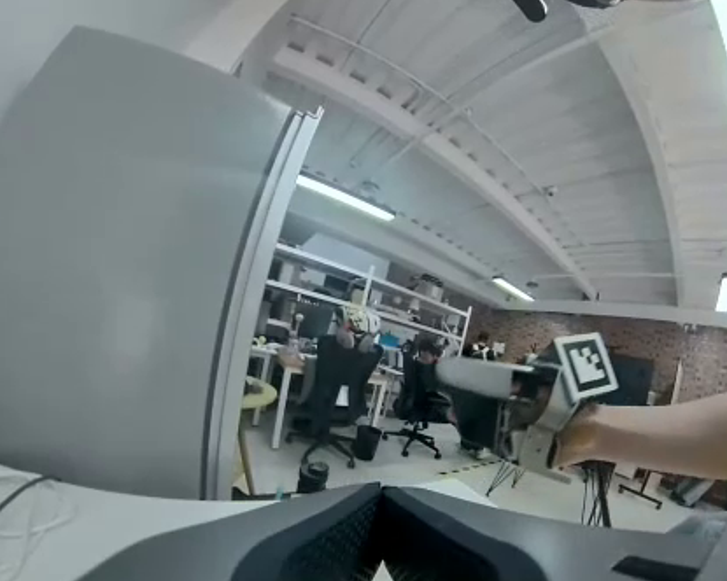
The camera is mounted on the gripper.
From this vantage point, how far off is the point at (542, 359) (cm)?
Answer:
About 23.2 cm.
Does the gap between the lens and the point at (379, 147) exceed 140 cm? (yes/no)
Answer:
yes
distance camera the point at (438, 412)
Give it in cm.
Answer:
Roughly 251.4 cm.
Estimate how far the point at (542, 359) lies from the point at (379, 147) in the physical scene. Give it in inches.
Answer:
111.7 in
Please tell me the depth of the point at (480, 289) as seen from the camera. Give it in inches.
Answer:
182.1 in from the camera.
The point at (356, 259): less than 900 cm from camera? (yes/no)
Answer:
yes
